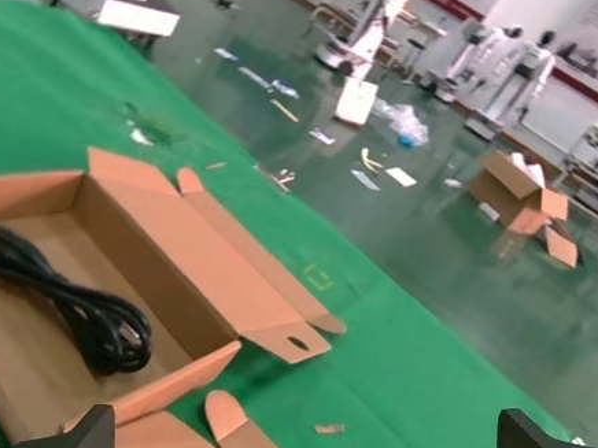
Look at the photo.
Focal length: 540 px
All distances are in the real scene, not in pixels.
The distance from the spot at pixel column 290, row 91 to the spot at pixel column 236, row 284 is 3.94 m.
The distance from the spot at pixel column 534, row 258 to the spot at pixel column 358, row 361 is 3.97 m.
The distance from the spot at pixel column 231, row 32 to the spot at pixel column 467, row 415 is 4.81 m.
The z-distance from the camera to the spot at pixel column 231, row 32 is 4.93 m.
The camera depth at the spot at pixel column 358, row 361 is 0.63 m.
